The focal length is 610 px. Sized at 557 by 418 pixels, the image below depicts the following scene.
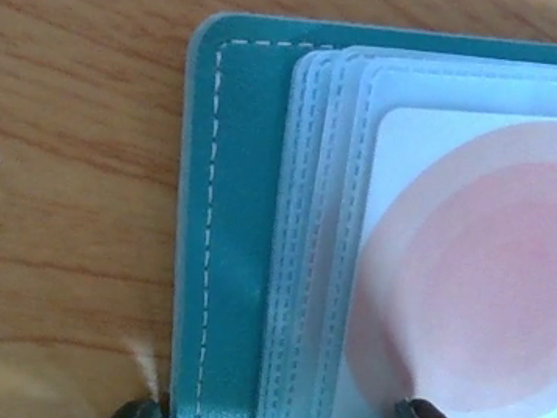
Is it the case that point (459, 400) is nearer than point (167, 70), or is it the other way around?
point (167, 70)

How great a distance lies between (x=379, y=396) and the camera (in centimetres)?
9.6

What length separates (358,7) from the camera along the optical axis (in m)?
0.09

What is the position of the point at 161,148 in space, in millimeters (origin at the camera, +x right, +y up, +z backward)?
(-16, 8, -83)

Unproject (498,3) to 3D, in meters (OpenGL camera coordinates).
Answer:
(0.033, 0.031, -0.093)

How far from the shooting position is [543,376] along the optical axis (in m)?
0.10

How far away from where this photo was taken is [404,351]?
0.308ft

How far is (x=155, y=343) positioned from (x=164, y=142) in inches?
1.21

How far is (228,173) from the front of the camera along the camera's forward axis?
0.08 m

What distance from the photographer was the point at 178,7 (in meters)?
0.08

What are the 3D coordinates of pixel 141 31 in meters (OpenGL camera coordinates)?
(-0.018, 0.023, -0.078)

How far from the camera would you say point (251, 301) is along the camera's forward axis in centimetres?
8.9

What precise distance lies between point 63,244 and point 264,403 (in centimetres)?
3.9

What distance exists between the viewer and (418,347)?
0.09m

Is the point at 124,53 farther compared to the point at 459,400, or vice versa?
the point at 459,400

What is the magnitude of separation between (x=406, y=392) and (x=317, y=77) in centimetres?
5.1

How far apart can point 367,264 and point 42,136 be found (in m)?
0.05

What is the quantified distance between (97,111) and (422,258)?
0.05 metres

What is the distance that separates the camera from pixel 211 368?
3.57 inches
